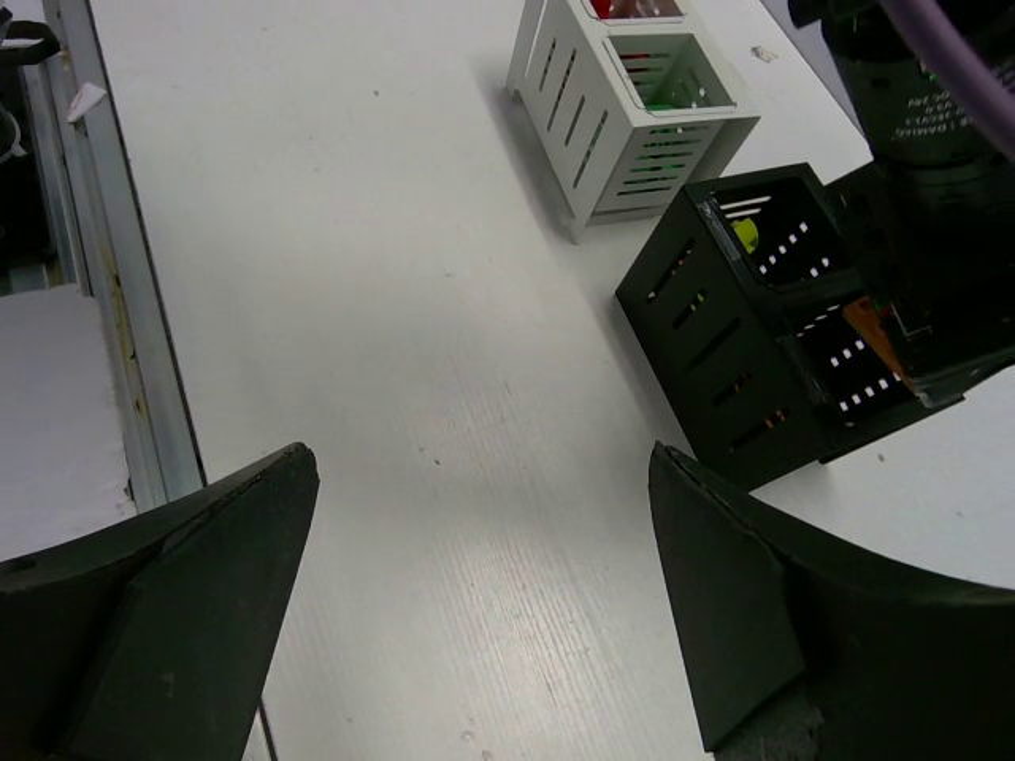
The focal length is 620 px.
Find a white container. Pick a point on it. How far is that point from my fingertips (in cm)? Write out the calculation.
Where the fingertips would meet: pixel (481, 458), depth ≈ 14.9 cm
White container: pixel (639, 110), depth ≈ 41.8 cm
Forward = object depth - fingertip depth = 41.8 - 14.9 = 26.9 cm
Right of the fingertips ≈ 9.5 cm
Down from the fingertips ≈ -20.6 cm
Straight-line distance = √(forward² + right² + down²) = √(26.9² + 9.5² + (-20.6)²) = 35.2 cm
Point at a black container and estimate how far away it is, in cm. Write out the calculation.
Position in the image: (773, 387)
Opposite edges: (693, 184), (825, 460)
Span in pixels = √((825 - 693)² + (460 - 184)²) = 306 px
True span ≈ 18.8 cm
Depth = focal length × true span / span in pixels = 620 × 18.8 / 306 = 38.1 cm
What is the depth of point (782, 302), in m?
0.372
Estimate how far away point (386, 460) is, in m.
0.418
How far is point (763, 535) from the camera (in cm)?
9.1
